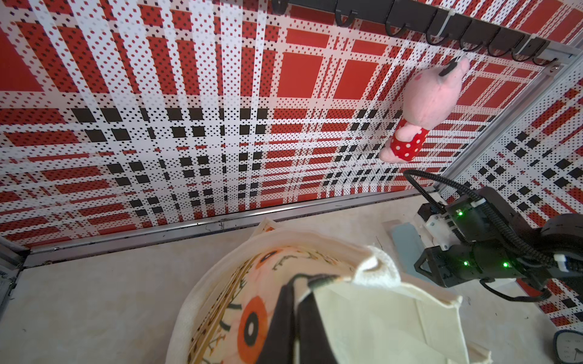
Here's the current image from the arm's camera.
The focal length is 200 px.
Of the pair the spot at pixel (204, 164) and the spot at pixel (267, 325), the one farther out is the spot at pixel (204, 164).
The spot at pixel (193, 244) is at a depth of 46.5 cm.
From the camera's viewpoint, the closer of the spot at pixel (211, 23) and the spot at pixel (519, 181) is the spot at pixel (211, 23).
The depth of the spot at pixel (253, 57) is 30.0 cm.
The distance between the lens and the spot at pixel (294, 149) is 47.4 cm.
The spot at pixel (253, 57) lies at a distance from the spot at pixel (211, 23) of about 6.4 cm.
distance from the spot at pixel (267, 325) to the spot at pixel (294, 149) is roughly 40.7 cm
